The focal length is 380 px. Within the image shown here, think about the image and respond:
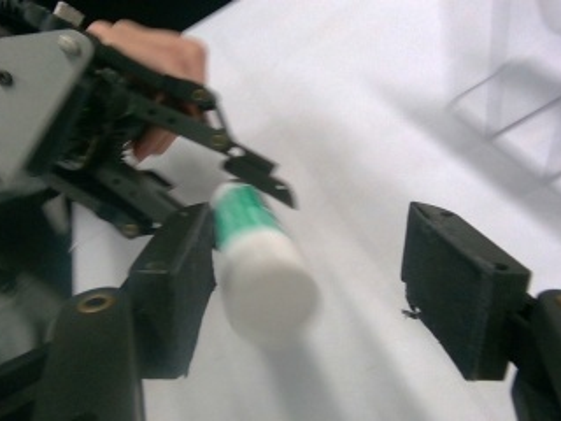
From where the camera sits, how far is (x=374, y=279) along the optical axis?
0.667ft

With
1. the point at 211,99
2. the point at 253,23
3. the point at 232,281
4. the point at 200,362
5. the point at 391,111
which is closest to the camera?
the point at 232,281

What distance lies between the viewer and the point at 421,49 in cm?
29.2

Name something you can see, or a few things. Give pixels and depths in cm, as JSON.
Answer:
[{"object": "glue stick", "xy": [258, 255], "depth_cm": 12.4}]

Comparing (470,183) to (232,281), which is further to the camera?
(470,183)

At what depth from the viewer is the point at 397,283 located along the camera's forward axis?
0.20 m

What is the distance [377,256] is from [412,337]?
0.05 metres

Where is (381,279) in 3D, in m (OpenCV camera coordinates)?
(0.053, 0.037, 0.202)

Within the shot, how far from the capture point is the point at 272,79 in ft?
1.13

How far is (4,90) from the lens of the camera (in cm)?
12.7

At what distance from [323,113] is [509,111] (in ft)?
0.41

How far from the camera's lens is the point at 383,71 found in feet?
0.97

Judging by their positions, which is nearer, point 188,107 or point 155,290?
point 155,290

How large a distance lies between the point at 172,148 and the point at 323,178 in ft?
0.52

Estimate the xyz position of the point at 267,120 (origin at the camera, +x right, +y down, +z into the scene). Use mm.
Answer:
(-11, -75, 316)

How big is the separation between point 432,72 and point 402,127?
0.05 meters

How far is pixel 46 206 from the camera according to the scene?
0.42 meters

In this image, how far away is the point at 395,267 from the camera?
203 mm
